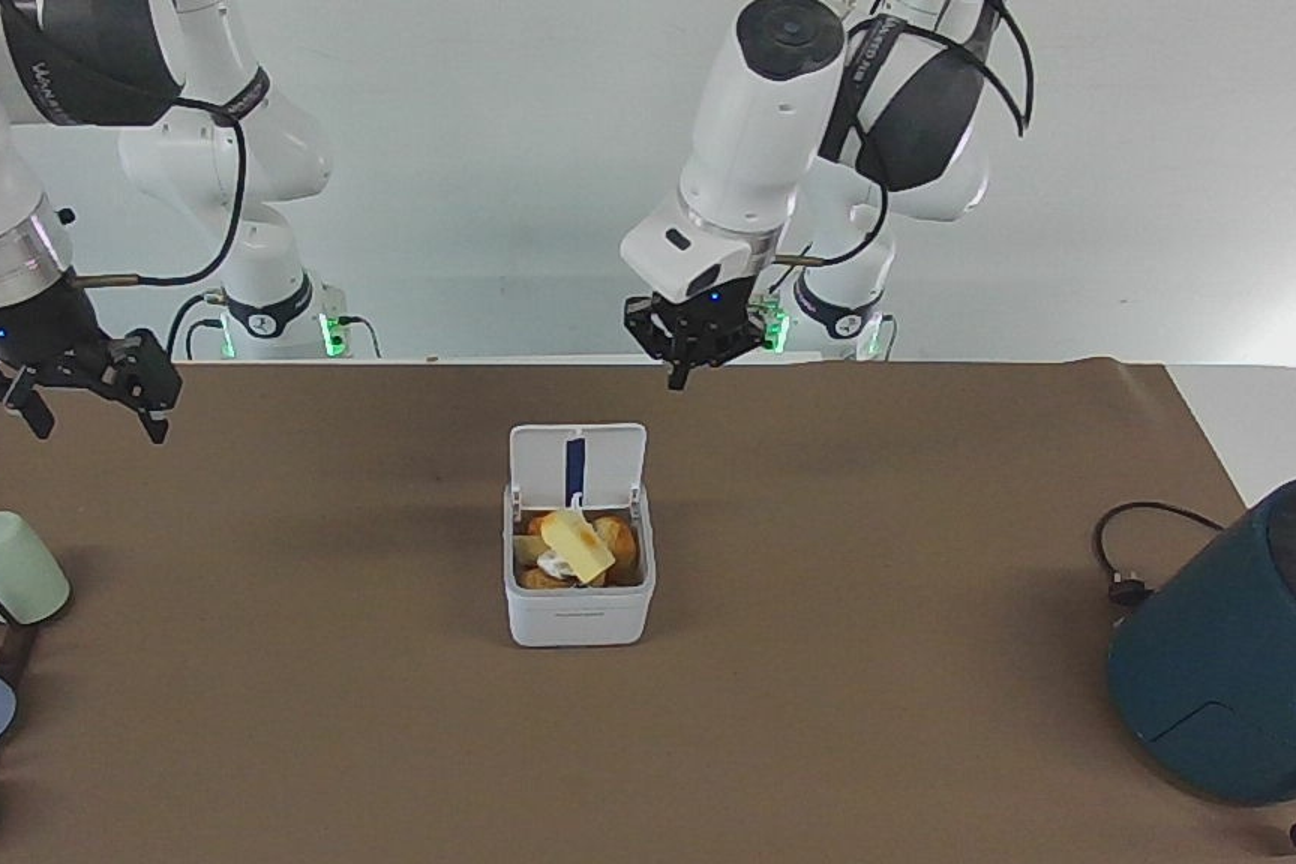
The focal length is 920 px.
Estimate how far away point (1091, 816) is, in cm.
89.6
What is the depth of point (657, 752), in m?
0.92
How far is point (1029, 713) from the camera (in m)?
0.95
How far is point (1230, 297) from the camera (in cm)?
203.7
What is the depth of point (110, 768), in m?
0.90
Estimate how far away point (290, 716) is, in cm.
93.9
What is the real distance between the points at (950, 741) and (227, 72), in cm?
105.4
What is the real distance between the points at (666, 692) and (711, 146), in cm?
54.5
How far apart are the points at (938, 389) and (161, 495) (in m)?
1.00
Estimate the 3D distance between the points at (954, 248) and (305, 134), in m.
1.39
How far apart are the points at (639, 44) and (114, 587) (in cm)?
119.4
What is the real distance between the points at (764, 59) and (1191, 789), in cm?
80.7
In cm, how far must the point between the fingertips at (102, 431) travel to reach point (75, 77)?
28.3
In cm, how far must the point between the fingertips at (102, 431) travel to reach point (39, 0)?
31.6
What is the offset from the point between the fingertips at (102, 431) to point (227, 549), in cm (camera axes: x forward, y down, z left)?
31.8, 9.8, 1.4
